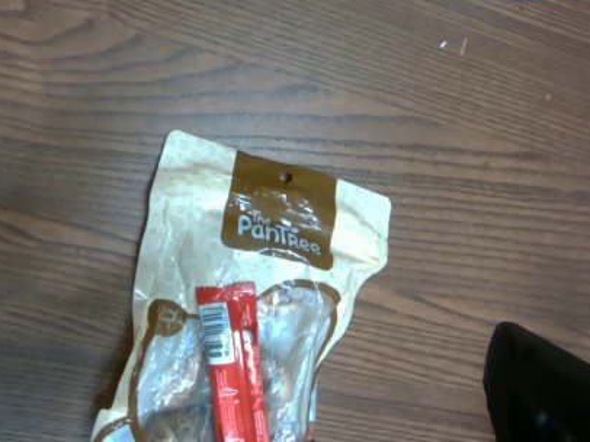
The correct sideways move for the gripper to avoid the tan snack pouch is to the left.
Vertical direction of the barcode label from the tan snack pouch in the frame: down
